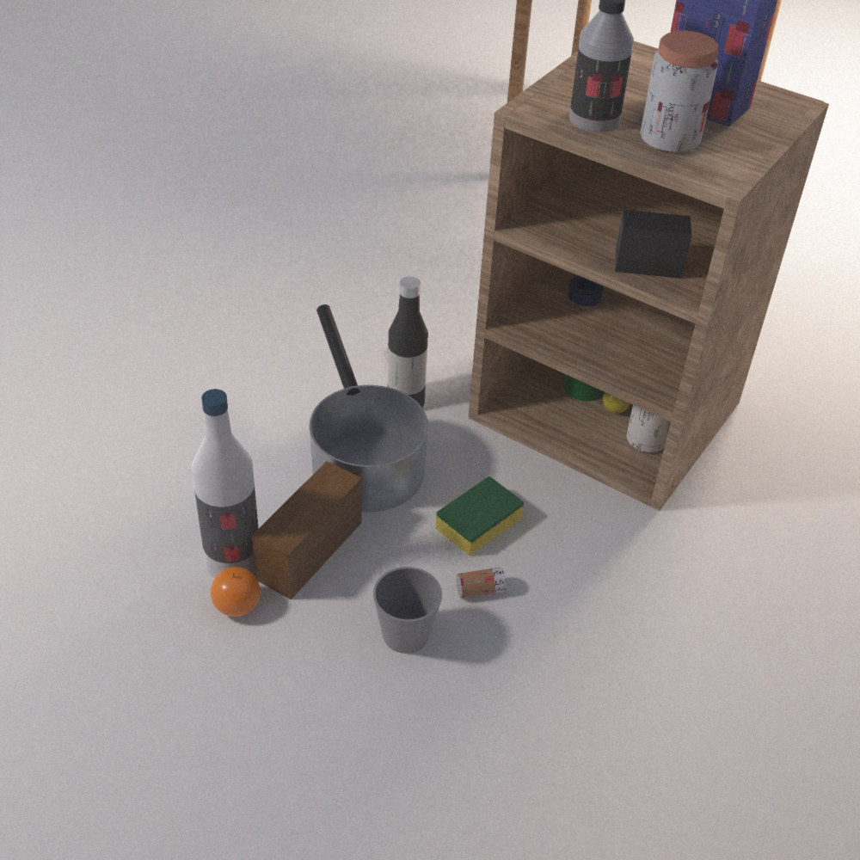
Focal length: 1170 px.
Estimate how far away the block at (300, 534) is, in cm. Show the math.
Real span ≈ 19.2 cm
Endpoints: (258, 581), (355, 476)
Apparent span = √((355 - 258)² + (581 - 476)²) = 143 px
Distance from the camera = focal length · real span / apparent span = 1170 · 19.2 / 143 = 157.1 cm
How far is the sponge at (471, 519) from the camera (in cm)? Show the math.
Real span ≈ 11.4 cm
Endpoints: (448, 537), (510, 492)
Apparent span = √((510 - 448)² + (537 - 492)²) = 77 px
Distance from the camera = focal length · real span / apparent span = 1170 · 11.4 / 77 = 173.2 cm
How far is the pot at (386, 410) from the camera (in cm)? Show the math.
Real span ≈ 15.8 cm
Endpoints: (316, 406), (425, 413)
Apparent span = √((425 - 316)² + (413 - 406)²) = 109 px
Distance from the camera = focal length · real span / apparent span = 1170 · 15.8 / 109 = 169.6 cm
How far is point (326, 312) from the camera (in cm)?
180.5
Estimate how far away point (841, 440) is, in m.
1.821
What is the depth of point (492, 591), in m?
1.559
